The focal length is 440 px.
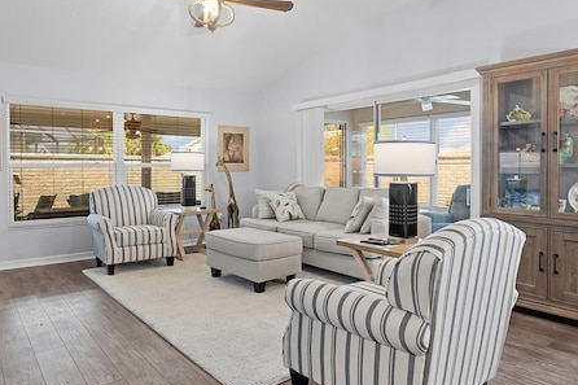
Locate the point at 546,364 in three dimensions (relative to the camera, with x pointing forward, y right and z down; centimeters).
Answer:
(266, 147, 98)

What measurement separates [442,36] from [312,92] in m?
2.00

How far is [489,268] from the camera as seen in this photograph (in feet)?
6.06

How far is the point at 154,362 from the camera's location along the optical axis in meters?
2.60

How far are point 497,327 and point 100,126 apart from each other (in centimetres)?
512

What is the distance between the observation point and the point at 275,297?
386 cm

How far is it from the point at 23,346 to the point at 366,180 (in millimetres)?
4500

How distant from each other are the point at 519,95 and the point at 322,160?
9.91ft

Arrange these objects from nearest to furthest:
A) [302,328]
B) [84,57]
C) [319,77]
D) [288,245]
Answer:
1. [302,328]
2. [288,245]
3. [84,57]
4. [319,77]

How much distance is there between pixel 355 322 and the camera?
1.80 m

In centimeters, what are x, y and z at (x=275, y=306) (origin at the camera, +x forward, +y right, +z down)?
(360, -11, 91)

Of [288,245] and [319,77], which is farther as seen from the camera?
[319,77]

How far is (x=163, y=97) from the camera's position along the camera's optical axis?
240 inches

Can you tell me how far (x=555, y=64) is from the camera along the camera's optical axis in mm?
3309

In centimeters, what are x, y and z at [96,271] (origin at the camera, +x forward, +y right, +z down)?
(471, -207, 85)

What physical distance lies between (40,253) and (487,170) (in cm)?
487

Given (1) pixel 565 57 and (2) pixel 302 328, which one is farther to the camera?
(1) pixel 565 57

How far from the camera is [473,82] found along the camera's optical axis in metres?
4.27

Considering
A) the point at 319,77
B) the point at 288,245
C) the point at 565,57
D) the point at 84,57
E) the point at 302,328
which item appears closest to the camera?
the point at 302,328

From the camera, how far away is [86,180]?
18.3 feet

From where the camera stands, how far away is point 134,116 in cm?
594

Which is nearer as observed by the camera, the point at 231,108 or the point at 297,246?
the point at 297,246

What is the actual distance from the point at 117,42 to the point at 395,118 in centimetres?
352
